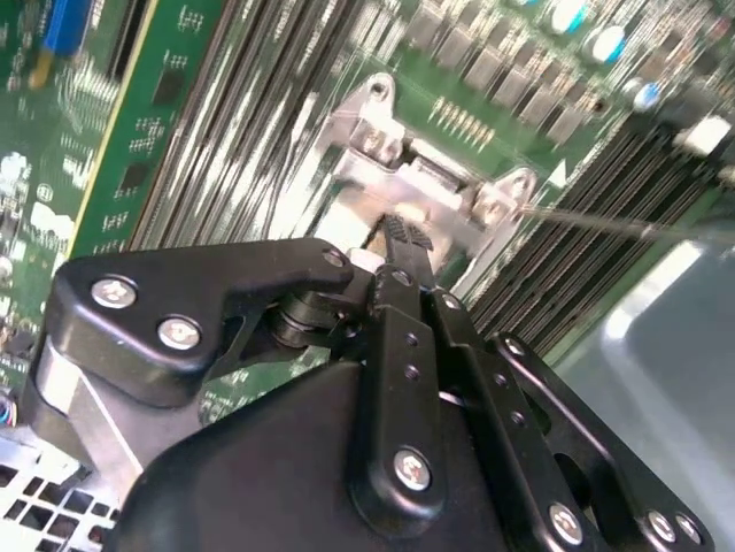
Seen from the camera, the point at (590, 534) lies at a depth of 6.8 cm.
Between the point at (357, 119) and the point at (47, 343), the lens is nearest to the point at (47, 343).
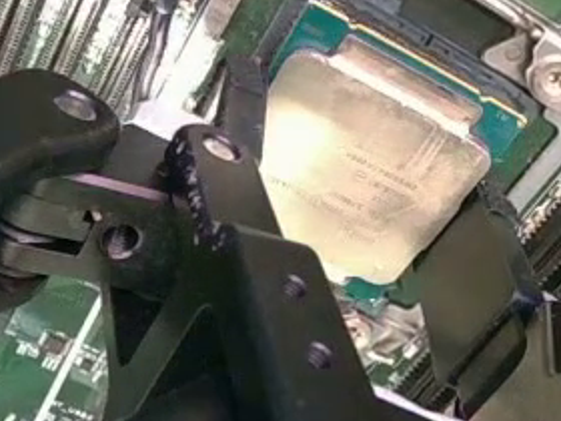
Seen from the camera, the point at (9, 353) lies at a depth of 19.3 cm.
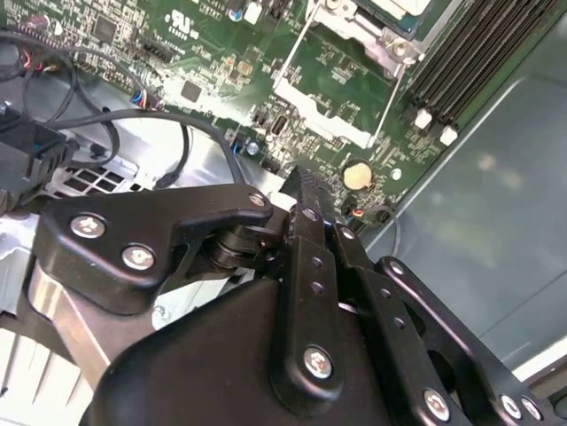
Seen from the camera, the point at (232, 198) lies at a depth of 10.7 cm.
